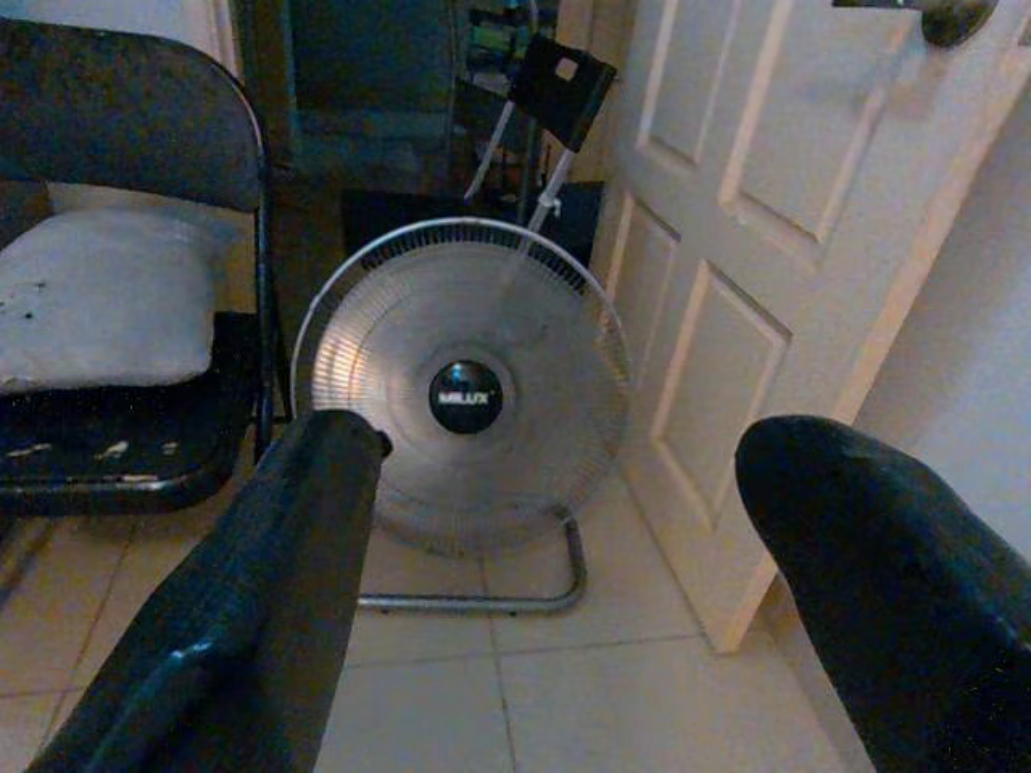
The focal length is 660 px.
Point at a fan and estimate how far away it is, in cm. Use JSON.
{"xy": [463, 334], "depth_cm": 81.6}
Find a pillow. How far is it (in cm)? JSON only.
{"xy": [105, 289], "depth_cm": 70.5}
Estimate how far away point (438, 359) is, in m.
0.812
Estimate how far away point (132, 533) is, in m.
0.983
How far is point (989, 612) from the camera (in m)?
0.061
